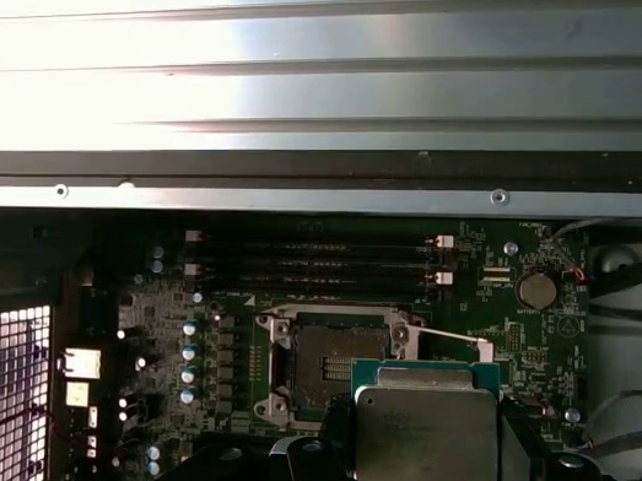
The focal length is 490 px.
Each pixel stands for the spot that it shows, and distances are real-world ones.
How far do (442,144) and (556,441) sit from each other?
18.6 centimetres

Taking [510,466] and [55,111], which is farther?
[55,111]

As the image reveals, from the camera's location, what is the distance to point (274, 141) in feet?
1.043

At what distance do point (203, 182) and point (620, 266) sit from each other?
0.837 feet

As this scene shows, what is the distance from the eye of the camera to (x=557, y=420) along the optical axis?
0.276 meters

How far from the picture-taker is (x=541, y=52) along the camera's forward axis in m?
0.295

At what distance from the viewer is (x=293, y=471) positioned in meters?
0.101

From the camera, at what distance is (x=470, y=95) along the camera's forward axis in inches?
11.84

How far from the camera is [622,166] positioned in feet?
0.444

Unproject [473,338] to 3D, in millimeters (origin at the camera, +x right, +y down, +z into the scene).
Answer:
(88, 57, 282)

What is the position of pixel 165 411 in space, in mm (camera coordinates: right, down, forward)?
(-98, 107, 307)

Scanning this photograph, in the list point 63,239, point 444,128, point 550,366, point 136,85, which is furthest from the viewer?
point 136,85

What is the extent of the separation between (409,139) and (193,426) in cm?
22.5

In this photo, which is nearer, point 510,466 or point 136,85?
point 510,466

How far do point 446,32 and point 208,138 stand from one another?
16.9 cm

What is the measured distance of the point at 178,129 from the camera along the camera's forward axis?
0.329 meters

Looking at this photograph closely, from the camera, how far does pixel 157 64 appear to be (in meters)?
0.333

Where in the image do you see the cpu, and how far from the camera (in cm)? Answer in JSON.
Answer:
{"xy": [427, 443], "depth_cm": 13.8}
